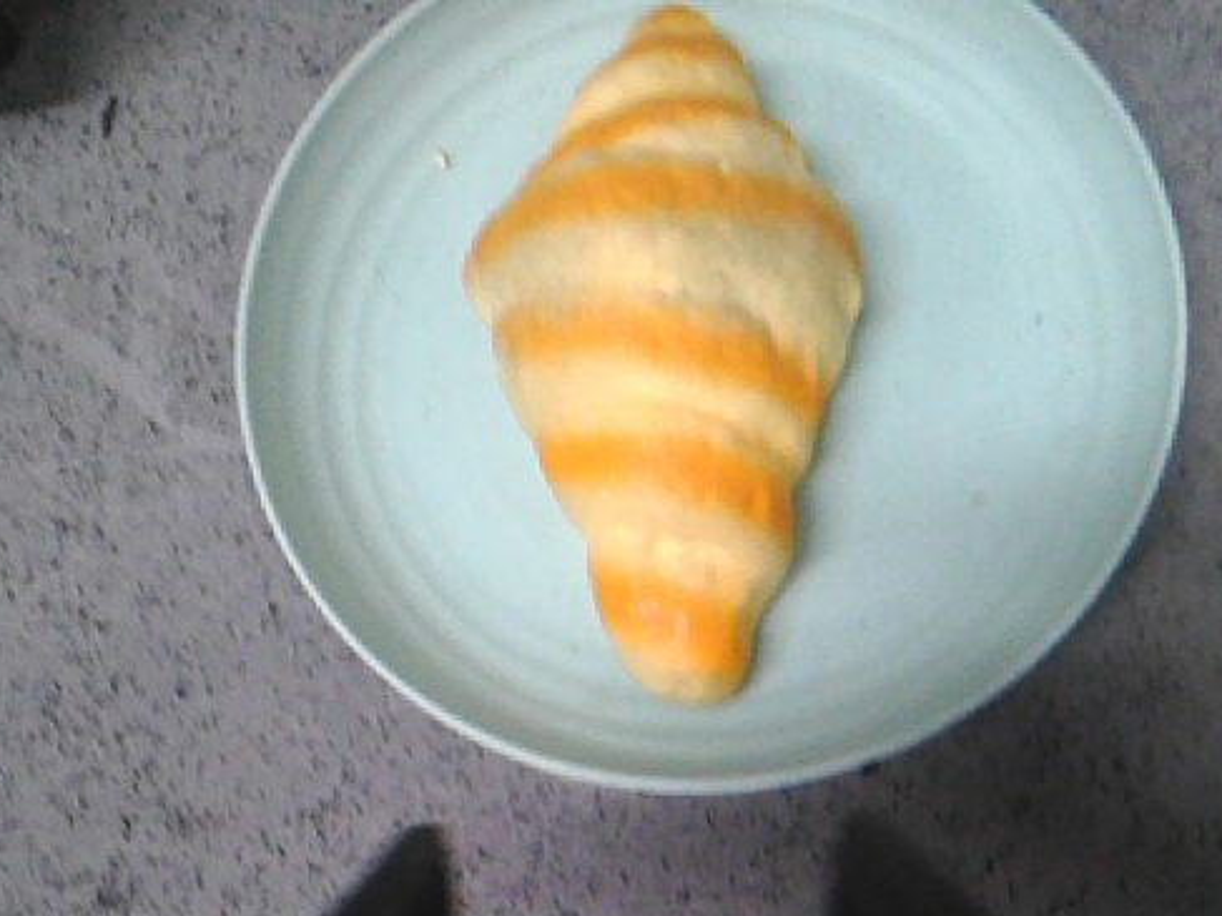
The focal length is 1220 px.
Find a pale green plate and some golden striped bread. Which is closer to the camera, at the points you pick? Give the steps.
Pale green plate: pixel (974, 500), depth ≈ 26.9 cm
Golden striped bread: pixel (661, 282), depth ≈ 24.0 cm
Compare the depths: 24.0 < 26.9
Closer to the camera: golden striped bread
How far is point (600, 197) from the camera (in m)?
0.243
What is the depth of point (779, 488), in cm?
24.9
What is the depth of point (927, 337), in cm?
27.9
